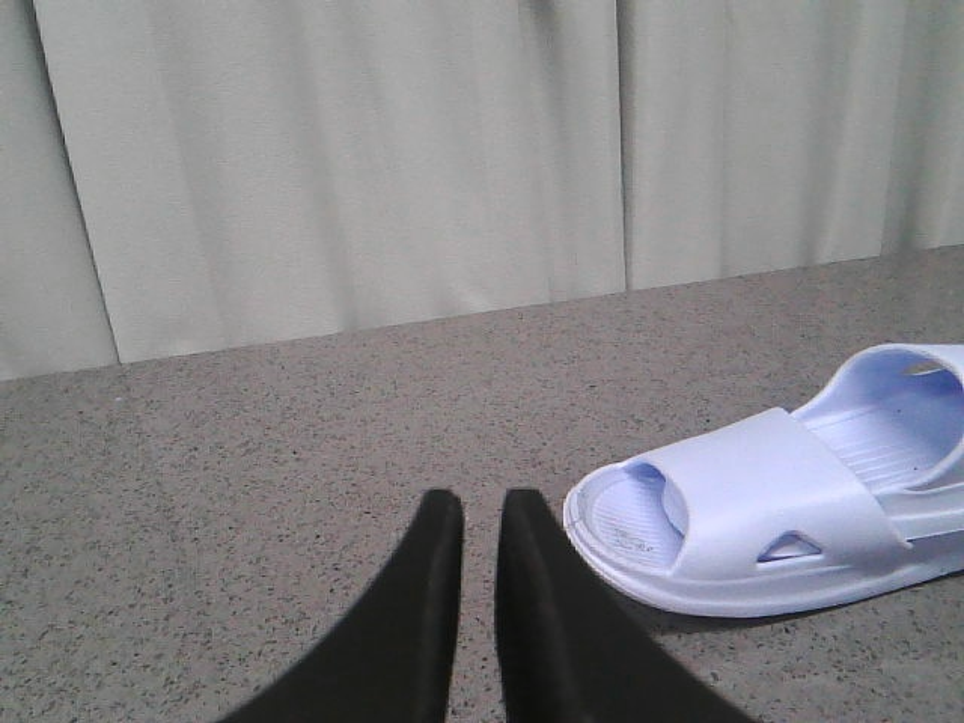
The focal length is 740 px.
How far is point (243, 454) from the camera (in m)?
0.471
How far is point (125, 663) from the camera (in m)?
0.326
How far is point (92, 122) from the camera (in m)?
0.518
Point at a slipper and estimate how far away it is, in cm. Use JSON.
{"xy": [829, 503], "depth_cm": 30.2}
